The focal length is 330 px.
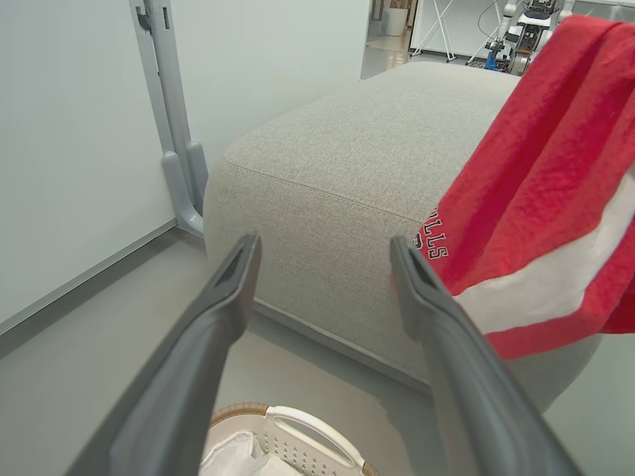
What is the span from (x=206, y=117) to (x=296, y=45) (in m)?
0.361

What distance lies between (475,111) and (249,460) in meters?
0.596

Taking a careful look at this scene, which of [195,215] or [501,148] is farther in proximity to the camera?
[195,215]

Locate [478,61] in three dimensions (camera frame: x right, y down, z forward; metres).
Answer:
(1.394, -1.527, 2.718)

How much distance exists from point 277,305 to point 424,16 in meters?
3.263

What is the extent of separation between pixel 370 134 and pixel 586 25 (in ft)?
0.965

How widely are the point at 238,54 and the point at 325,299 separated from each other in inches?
23.21

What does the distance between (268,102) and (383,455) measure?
0.797 metres

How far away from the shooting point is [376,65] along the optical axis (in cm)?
266.3

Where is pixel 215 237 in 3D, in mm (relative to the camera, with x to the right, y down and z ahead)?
(-148, -1, 472)

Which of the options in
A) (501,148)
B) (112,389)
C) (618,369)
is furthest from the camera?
(618,369)

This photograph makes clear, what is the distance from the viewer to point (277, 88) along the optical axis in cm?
85.4

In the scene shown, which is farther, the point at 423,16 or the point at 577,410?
the point at 423,16

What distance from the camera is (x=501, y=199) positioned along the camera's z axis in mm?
207

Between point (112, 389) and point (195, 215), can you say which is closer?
point (112, 389)

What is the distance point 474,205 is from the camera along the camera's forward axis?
0.211 metres

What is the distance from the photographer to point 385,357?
1.380 ft

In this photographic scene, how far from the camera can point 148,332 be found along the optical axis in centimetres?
55.2

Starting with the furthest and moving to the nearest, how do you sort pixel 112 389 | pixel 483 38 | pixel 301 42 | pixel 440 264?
pixel 483 38 → pixel 301 42 → pixel 112 389 → pixel 440 264

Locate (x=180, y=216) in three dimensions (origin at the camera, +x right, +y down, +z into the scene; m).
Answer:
(-0.291, -0.046, 0.685)

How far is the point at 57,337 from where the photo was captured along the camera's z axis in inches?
20.82

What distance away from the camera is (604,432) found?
17.81 inches

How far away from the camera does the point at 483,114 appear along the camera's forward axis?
52.7 cm
